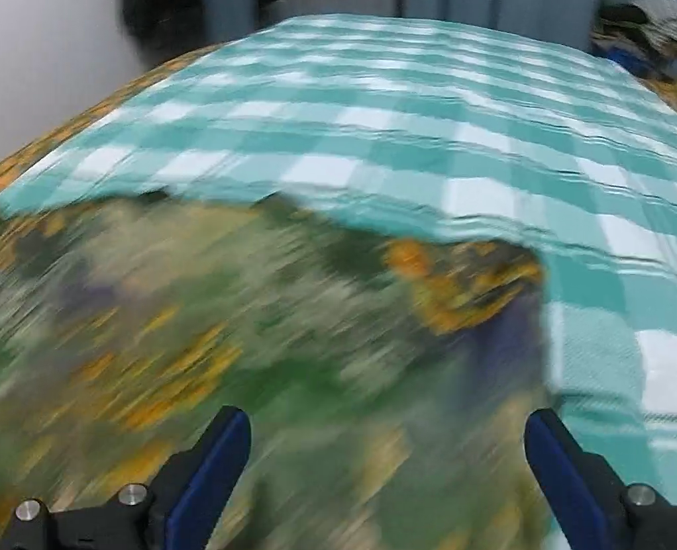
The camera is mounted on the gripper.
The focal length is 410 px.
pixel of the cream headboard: not found
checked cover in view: YES
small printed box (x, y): small printed box not found
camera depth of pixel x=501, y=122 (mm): 533
